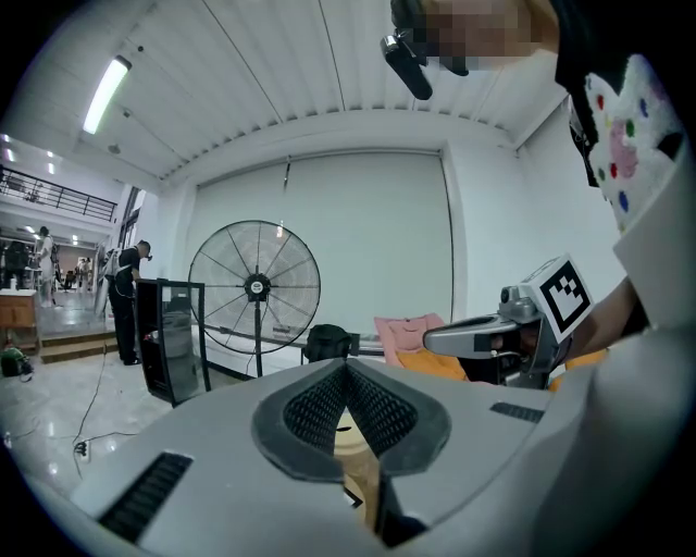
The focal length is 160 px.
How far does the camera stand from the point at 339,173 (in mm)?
1599

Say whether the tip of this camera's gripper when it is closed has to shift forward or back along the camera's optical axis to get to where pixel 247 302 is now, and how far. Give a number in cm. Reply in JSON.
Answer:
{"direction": "forward", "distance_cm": 78.9}

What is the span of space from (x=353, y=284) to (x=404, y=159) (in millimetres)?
1474

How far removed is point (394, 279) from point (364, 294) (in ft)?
1.00

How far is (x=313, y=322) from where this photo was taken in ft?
5.13

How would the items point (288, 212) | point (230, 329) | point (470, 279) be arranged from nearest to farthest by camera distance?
1. point (230, 329)
2. point (470, 279)
3. point (288, 212)

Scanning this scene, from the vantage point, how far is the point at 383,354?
1532mm

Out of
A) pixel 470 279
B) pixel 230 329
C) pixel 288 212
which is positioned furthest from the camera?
pixel 288 212

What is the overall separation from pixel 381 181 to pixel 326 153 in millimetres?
726

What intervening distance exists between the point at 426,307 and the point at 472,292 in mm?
423

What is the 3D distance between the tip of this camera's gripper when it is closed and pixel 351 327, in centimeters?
146.7

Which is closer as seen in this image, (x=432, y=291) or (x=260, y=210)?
(x=432, y=291)

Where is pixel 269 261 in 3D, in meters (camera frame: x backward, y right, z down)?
(-0.912, -0.455, -0.103)

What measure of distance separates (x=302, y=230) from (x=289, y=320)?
1.04 metres

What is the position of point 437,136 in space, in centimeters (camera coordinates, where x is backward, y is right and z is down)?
(-127.1, 96.2, -150.5)

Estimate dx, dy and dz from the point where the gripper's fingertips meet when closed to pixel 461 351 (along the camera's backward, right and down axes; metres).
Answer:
(-0.037, 0.116, 0.025)

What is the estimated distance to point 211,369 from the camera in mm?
1487

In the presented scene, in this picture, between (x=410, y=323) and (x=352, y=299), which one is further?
(x=352, y=299)

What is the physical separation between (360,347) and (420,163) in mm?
2069

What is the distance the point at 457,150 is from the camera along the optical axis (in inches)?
48.59

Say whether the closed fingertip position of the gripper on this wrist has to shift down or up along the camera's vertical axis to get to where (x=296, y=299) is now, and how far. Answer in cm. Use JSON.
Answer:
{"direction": "down", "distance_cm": 6.6}

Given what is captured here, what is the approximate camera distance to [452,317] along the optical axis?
4.472ft

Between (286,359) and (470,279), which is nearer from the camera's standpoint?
(470,279)

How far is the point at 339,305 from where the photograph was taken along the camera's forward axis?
1541 mm

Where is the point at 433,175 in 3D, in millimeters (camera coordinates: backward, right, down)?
(-1462, 927, -1105)

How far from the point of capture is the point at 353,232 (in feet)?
5.08

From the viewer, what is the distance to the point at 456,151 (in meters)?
1.24
